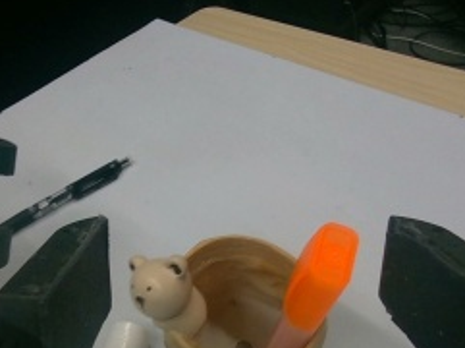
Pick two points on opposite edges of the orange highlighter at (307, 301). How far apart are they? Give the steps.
Physical span ≈ 1.7 cm
Edges: (286, 291), (329, 313)
Apparent span = sqrt((329 - 286)^2 + (313 - 291)^2) = 48 px
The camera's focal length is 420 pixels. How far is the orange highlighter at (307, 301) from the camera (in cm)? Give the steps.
Distance from the camera = focal length * physical span / apparent span = 420 * 1.7 / 48 = 14.9 cm
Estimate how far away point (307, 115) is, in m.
0.382
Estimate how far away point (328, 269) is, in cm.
13.3
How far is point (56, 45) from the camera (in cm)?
108.7
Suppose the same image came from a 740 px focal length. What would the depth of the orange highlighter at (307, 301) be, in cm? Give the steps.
Distance from the camera = focal length * physical span / apparent span = 740 * 1.7 / 48 = 26.2 cm
